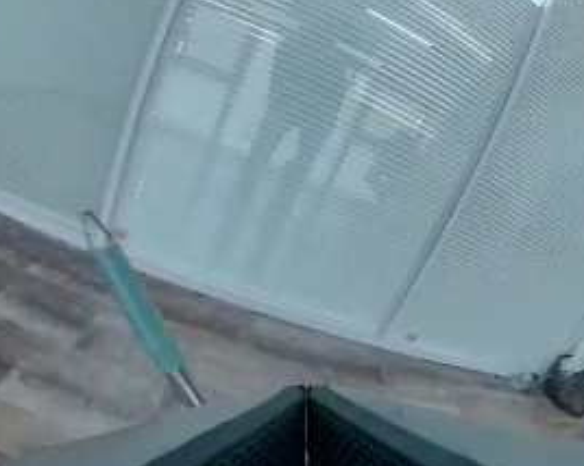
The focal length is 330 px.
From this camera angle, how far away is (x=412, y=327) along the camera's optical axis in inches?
46.87

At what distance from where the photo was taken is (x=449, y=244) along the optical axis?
42.55 inches

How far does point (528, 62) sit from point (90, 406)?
152.6 centimetres

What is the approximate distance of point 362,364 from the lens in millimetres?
1059

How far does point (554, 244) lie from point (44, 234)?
74.91 inches

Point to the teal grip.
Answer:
(123, 290)

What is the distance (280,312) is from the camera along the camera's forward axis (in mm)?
1115

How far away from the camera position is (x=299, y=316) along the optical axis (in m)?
1.129

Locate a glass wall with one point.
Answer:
[327, 46]

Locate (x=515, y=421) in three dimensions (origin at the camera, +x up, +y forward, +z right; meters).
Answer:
(-0.741, 1.026, 0.865)

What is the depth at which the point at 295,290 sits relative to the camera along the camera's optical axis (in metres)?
1.110

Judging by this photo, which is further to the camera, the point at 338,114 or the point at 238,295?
the point at 238,295

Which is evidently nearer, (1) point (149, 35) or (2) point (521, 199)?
(1) point (149, 35)

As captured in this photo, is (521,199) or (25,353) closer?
(25,353)

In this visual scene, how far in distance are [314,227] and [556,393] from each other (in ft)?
4.731

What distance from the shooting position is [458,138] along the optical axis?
96.6 cm

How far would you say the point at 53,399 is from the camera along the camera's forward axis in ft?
1.697

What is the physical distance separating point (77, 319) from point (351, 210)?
83.8 cm

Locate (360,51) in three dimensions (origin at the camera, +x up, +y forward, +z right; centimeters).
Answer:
(52.4, 86.2, 19.4)
